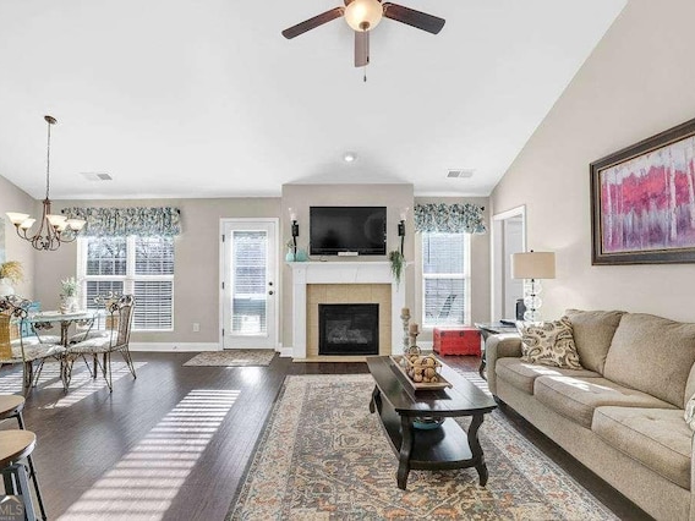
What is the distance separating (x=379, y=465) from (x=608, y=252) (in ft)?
8.95

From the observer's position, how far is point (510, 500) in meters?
2.27

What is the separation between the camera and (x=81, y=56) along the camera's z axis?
3.65 m

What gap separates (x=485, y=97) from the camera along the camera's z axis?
425 centimetres

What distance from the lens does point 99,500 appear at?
2.24 metres

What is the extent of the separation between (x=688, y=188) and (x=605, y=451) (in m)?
1.89

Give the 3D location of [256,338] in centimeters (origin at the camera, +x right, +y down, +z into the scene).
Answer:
(-147, 125, 635)

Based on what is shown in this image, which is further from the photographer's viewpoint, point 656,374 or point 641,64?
point 641,64

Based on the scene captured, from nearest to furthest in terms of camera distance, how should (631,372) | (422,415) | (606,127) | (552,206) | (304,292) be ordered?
(422,415)
(631,372)
(606,127)
(552,206)
(304,292)

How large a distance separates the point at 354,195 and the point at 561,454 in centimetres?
409

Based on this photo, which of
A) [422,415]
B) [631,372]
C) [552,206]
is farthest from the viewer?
[552,206]

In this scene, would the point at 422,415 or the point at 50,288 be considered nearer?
the point at 422,415

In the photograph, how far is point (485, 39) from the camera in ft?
11.8

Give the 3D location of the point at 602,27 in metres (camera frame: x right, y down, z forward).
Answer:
(2.24, -2.05, 3.56)

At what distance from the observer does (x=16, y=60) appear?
12.1 feet

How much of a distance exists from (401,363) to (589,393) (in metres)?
1.31

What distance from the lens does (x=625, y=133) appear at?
3.41 m

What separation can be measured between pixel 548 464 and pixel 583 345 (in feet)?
3.76

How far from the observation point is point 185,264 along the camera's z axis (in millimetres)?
6330

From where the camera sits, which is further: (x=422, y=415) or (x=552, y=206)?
(x=552, y=206)

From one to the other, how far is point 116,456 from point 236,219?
161 inches

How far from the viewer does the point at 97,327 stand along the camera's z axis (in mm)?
6379

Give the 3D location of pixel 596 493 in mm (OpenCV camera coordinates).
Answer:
(1456, 1365, 2366)
